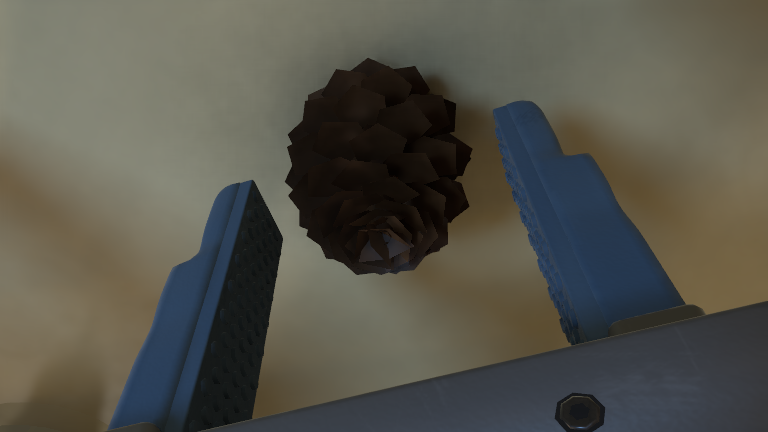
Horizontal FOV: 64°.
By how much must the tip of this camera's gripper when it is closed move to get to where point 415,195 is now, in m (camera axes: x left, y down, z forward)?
(-0.007, 0.005, -0.025)

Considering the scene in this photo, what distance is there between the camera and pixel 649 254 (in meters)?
0.092

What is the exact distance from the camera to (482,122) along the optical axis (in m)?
0.180

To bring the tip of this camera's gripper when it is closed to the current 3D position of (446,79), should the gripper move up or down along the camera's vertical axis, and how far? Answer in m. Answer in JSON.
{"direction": "up", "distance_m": 0.029}

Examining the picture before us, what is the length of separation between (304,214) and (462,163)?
40 millimetres

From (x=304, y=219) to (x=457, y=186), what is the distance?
1.53 inches

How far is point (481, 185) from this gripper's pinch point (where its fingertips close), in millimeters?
50

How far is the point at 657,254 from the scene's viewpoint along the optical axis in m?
0.211

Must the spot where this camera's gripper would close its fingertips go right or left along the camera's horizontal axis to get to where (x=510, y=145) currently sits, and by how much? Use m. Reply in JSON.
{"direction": "right", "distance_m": 0.027}

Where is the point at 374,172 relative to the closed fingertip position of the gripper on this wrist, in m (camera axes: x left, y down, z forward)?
(0.001, 0.000, -0.021)

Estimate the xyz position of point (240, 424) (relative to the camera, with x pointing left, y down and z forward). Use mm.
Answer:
(17, 25, 73)

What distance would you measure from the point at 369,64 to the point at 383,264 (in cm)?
5.9

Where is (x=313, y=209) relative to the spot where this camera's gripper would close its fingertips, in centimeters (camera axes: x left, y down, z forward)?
(1.6, 0.8, -0.9)

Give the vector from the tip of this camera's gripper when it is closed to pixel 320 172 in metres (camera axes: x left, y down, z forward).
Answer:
(0.013, 0.000, -0.019)

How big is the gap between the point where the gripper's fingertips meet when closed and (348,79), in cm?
2.6

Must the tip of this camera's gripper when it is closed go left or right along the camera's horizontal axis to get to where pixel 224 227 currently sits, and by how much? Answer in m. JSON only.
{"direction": "left", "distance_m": 0.035}

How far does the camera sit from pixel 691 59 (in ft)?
0.561

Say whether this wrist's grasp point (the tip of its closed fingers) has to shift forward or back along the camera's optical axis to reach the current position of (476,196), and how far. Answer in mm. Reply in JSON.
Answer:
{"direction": "forward", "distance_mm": 41}

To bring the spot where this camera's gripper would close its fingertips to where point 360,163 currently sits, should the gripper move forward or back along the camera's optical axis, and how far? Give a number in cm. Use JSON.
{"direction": "back", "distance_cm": 2.6}

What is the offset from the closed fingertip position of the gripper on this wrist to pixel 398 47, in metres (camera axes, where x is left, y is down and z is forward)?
(-0.005, -0.036, 0.012)
